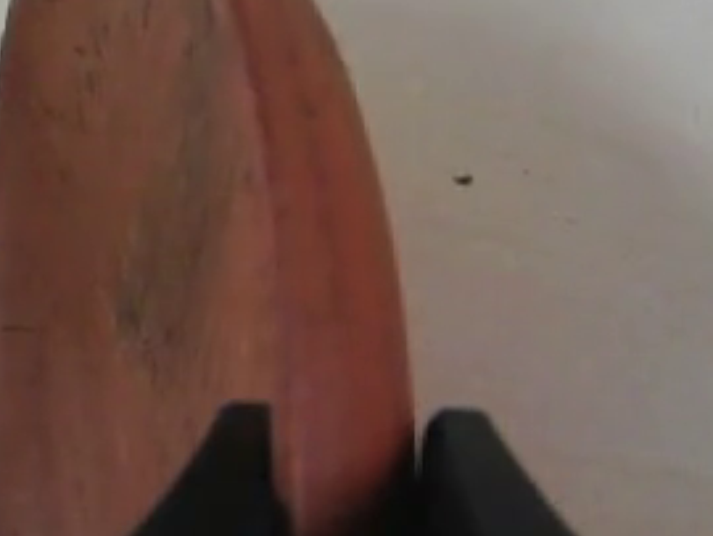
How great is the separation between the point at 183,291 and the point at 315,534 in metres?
0.08

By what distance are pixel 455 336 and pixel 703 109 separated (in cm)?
4.7

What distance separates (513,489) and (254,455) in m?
0.02

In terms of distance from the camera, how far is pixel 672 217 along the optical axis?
0.575 feet

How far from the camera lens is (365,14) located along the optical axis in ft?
0.64

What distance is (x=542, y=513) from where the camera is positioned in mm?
97

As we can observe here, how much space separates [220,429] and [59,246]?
0.10 metres

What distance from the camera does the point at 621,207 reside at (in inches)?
7.03

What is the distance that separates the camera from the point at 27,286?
203 mm

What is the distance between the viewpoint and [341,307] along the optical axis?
0.10 metres

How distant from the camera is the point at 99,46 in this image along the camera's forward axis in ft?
0.60

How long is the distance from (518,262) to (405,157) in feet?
0.08

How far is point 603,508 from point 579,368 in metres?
0.02

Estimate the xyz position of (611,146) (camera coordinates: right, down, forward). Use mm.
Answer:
(35, -17, 179)

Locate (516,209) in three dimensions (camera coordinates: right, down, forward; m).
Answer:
(0.023, -0.008, 0.185)

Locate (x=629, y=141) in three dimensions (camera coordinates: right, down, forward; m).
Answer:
(0.037, -0.017, 0.178)

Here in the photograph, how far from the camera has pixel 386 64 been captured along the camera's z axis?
0.19 m

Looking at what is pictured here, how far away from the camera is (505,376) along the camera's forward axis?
18.6 centimetres
